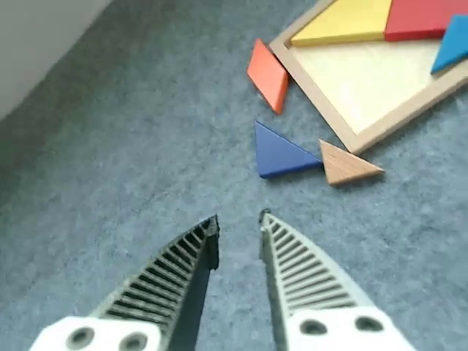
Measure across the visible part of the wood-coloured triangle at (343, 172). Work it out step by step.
Physical size ≈ 2.1 cm
Edge pixels: (338, 184), (352, 154)
Size in pixels = √((352 − 338)² + (184 − 154)²) = 33 px
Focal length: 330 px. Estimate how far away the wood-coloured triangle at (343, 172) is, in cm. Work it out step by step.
Distance = focal length × physical size ÷ size in pixels = 330 × 2.1 ÷ 33 = 21.0 cm
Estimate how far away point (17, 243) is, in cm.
41.6
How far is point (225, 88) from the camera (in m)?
0.292
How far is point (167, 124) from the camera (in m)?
0.320
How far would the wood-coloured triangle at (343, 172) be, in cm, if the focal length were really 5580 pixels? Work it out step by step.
Distance = focal length × physical size ÷ size in pixels = 5580 × 2.1 ÷ 33 = 355.1 cm
